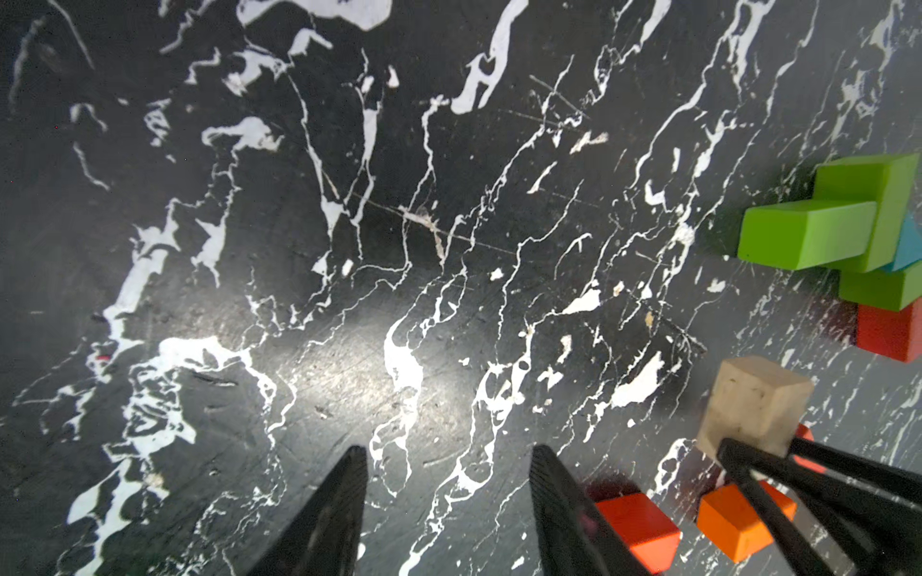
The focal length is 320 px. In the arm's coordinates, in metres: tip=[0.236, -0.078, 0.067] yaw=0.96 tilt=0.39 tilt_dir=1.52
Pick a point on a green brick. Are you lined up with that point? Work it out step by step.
Green brick: at (808, 233)
Spot straight below the gripper: (410, 368)
Offset right in the picture ~ 0.202 m
Offset up in the picture ~ 0.053 m
Picture right, in the arm's axes = (cos(yaw), sin(yaw)) = (cos(0.96), sin(0.96)) = (0.574, 0.819)
Picture up, in the arm's axes = (-sin(yaw), cos(yaw)) = (-0.819, 0.574)
Move = offset right * picture right + offset up * picture up = 0.202 * (0.574, 0.819) + 0.053 * (-0.819, 0.574) = (0.073, 0.196) m
Goal = tip + move = (0.236, -0.078) + (0.073, 0.196) = (0.309, 0.118) m
Distance to move = sqrt(0.073**2 + 0.196**2) = 0.209 m
Lined up (within 0.02 m)? 0.209 >= 0.02, so no
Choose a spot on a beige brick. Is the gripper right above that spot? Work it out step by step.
Beige brick: at (760, 394)
Spot straight below the gripper: (410, 368)
Offset right in the picture ~ 0.177 m
Offset up in the picture ~ -0.024 m
Picture right, in the arm's axes = (cos(yaw), sin(yaw)) = (cos(0.96), sin(0.96)) = (0.574, 0.819)
Picture up, in the arm's axes = (-sin(yaw), cos(yaw)) = (-0.819, 0.574)
Move = offset right * picture right + offset up * picture up = 0.177 * (0.574, 0.819) + (-0.024) * (-0.819, 0.574) = (0.121, 0.131) m
Goal = tip + move = (0.236, -0.078) + (0.121, 0.131) = (0.357, 0.053) m
Distance to move = sqrt(0.121**2 + 0.131**2) = 0.178 m
Lined up (within 0.02 m)? 0.178 >= 0.02, so no
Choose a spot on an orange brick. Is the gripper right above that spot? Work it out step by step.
Orange brick: at (638, 521)
Spot straight below the gripper: (410, 368)
Offset right in the picture ~ 0.138 m
Offset up in the picture ~ -0.117 m
Picture right, in the arm's axes = (cos(yaw), sin(yaw)) = (cos(0.96), sin(0.96)) = (0.574, 0.819)
Picture up, in the arm's axes = (-sin(yaw), cos(yaw)) = (-0.819, 0.574)
Move = offset right * picture right + offset up * picture up = 0.138 * (0.574, 0.819) + (-0.117) * (-0.819, 0.574) = (0.175, 0.046) m
Goal = tip + move = (0.236, -0.078) + (0.175, 0.046) = (0.411, -0.032) m
Distance to move = sqrt(0.175**2 + 0.046**2) = 0.181 m
Lined up (within 0.02 m)? 0.181 >= 0.02, so no
